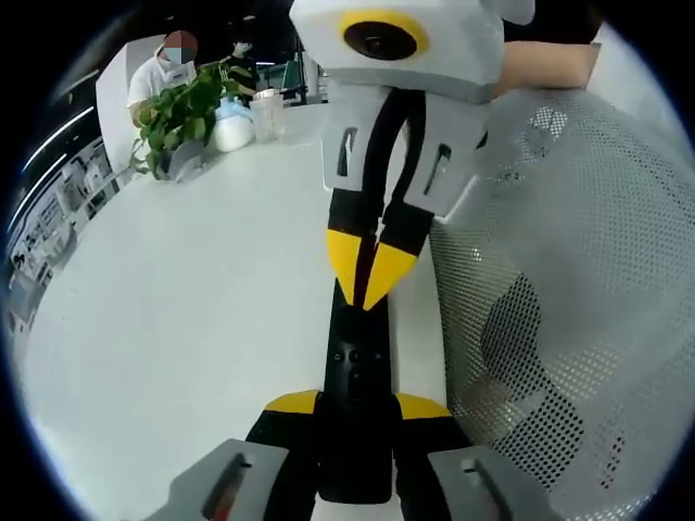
Can you tell how far the remote at (355,418) is from the camera? Round it. Answer in a sentence. It's roughly 10 centimeters from the lens.
please estimate depth for the spot at (319,354)
Round it. Tell me briefly. 14 centimeters from the camera.
Which one is farther, camera-wise: the spot at (425,379) or the spot at (188,321)? Answer in a sentence. The more distant is the spot at (188,321).
Tell me the distance from the viewpoint to the spot at (191,286). Round it. Answer in a sentence. The spot at (191,286) sits about 18 centimeters away.
If I'm looking through this camera, how far away is the spot at (243,249)? Round it. Tell me briefly. 21 centimeters or so.
What's the length of the vector from the spot at (243,249) to the remote at (355,418)? Round it. Tell me briefly. Best guess: 19 centimeters.
